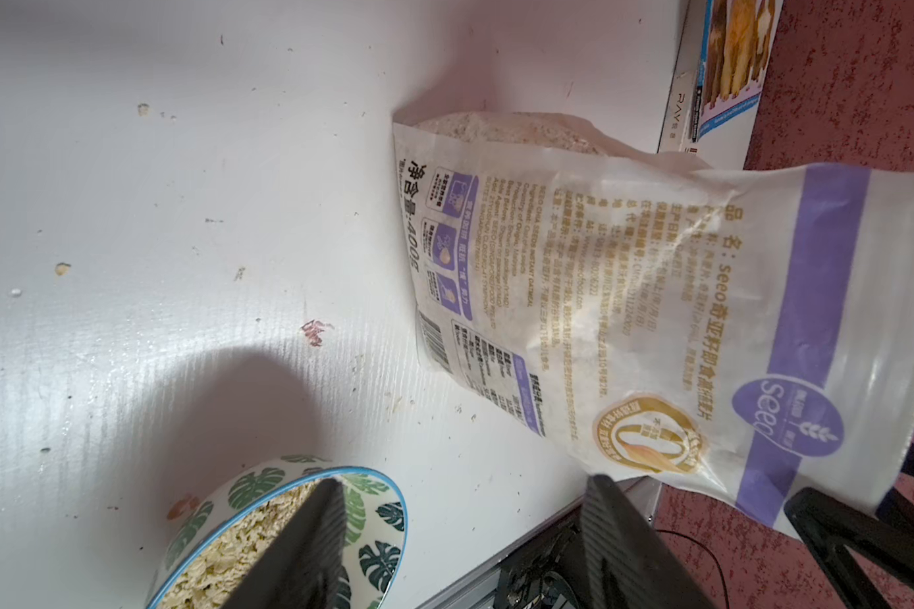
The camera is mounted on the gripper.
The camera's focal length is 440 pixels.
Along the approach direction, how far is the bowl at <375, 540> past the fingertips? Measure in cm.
8.3 cm

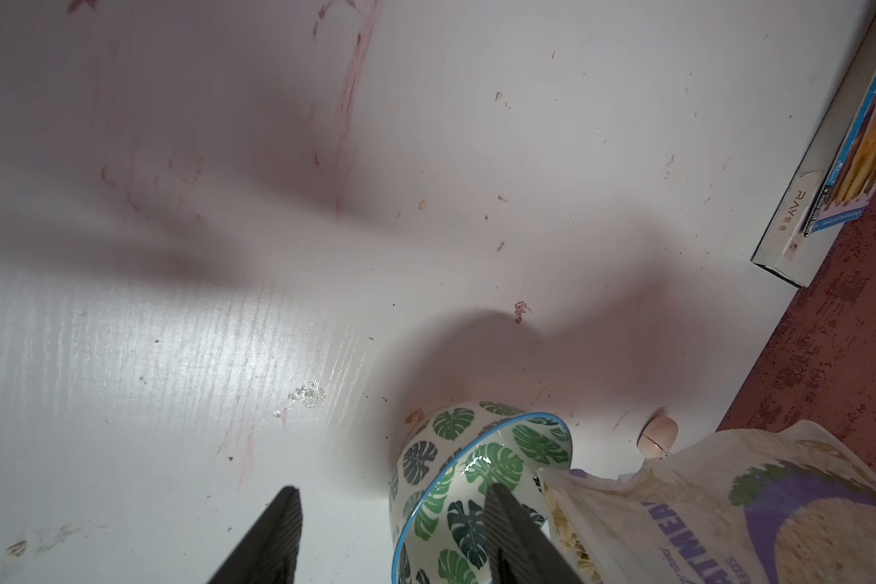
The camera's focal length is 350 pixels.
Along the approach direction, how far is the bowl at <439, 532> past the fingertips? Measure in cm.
7.4 cm

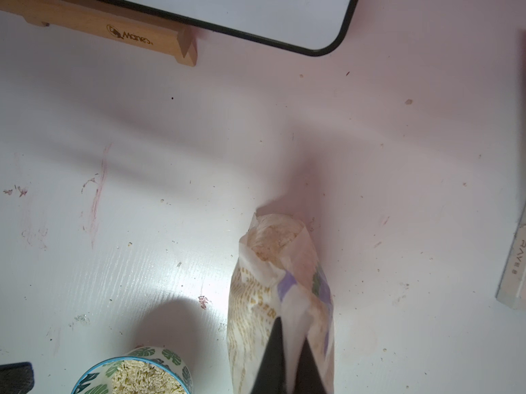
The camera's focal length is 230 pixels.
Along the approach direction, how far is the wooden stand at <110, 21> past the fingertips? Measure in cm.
16.3 cm

